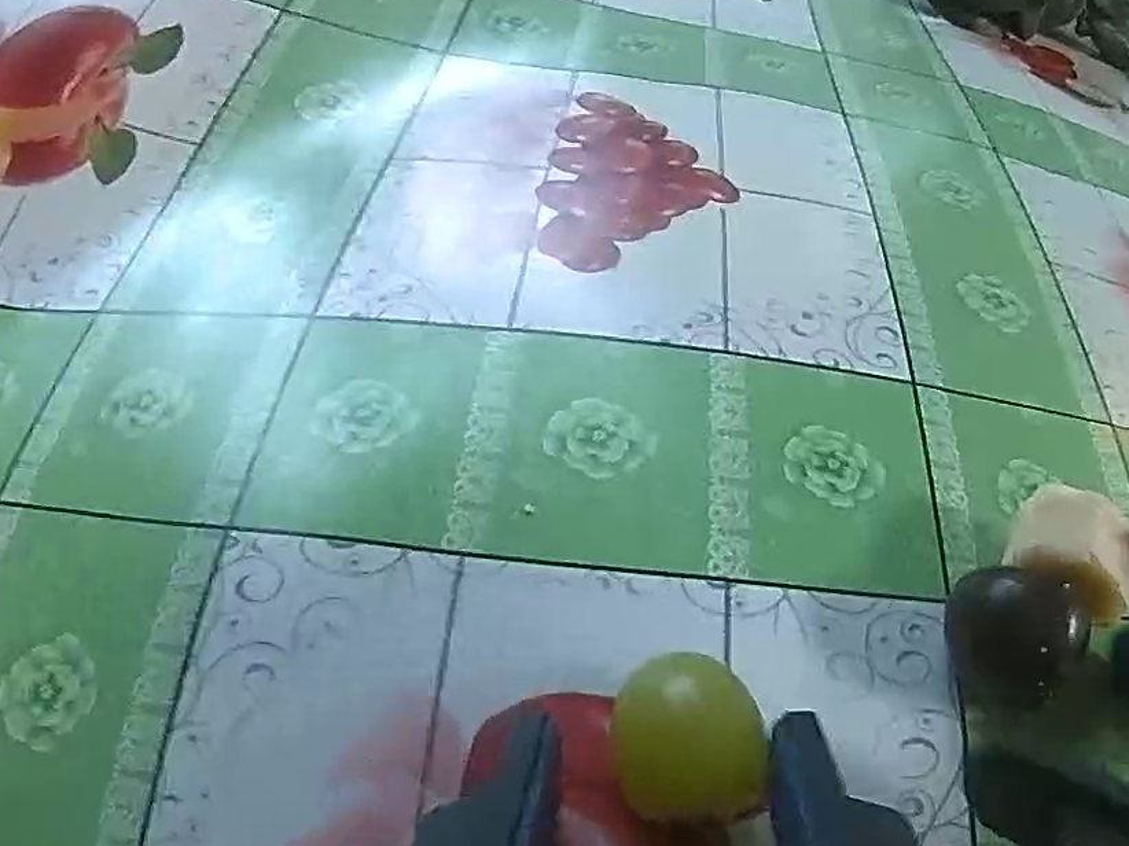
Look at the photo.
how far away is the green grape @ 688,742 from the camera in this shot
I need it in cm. 11.3 cm
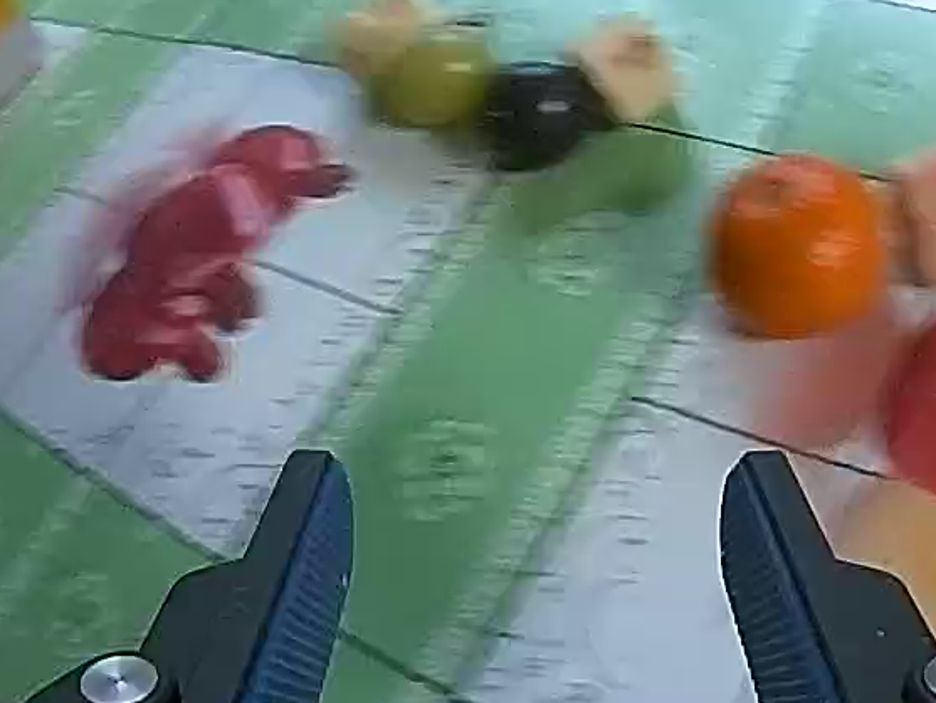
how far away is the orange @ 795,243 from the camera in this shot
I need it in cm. 18.6 cm
